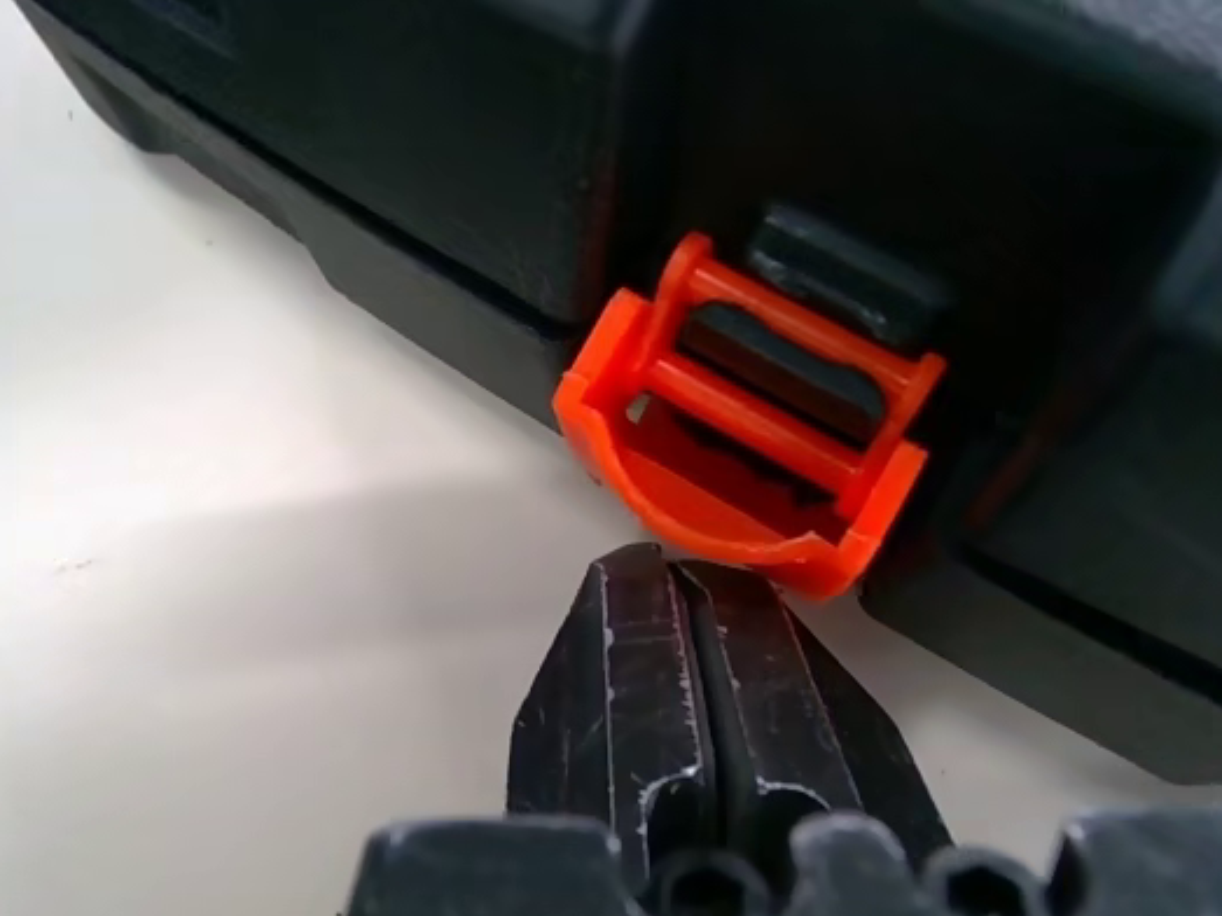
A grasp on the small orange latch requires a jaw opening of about 28 mm.
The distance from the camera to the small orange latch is 74 mm.
